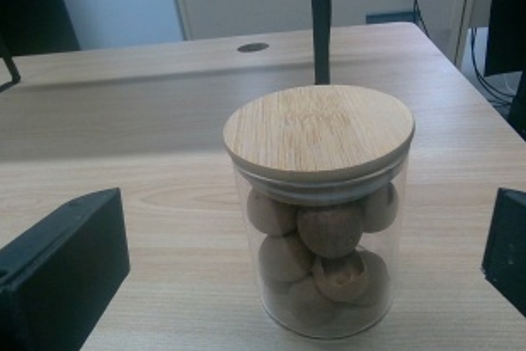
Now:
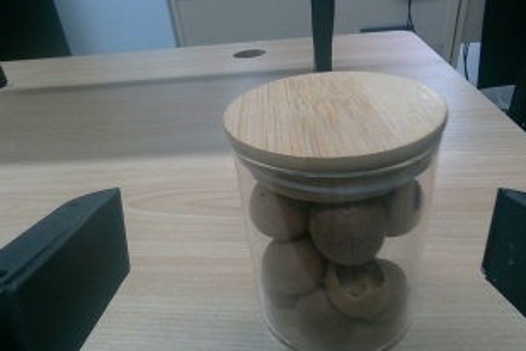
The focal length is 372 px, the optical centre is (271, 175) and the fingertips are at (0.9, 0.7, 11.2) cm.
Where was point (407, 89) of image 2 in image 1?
[383, 104]
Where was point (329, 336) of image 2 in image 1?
[317, 317]
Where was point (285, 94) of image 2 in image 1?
[277, 109]
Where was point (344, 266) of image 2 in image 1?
[327, 259]
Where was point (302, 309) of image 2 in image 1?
[294, 294]
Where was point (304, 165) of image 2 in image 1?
[289, 177]
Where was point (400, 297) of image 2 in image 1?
[380, 284]
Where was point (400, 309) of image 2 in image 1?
[380, 294]
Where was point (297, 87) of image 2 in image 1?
[288, 101]
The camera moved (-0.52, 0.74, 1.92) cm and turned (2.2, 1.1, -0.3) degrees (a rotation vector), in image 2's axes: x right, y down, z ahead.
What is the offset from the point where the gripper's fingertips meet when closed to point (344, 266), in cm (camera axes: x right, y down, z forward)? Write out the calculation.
Match in image 1: (327, 259)
Lens distortion: small
Without the rotation = (327, 259) rotated by (-2.2, -1.1, 0.3) degrees = (320, 274)
Shift in x = 320 − 344 = -24 px
Pixels from centre = 320 − 271 = 49 px
Depth = (focal length × move right − pixels from centre × move ahead) / shift = (372 × (-0.52) − 49 × 1.92) / (-24) = (-193.44 − 94.08) / (-24) = -287.52 / (-24) = 12.0 cm
Right of the camera = (x − centre x) × depth / focal length = (344 − 271) × 12.0 / 372 = 2.4 cm
Down from the camera = (y − centre y) × depth / focal length = (266 − 175) × 12.0 / 372 = 2.9 cm
Offset = (right, down, depth) − fingertips = (2.4, 2.9, 12.0) − (0.9, 0.7, 11.2) = (1.5, 2.2, 0.8) cm
Is that point where the fingertips would close? no
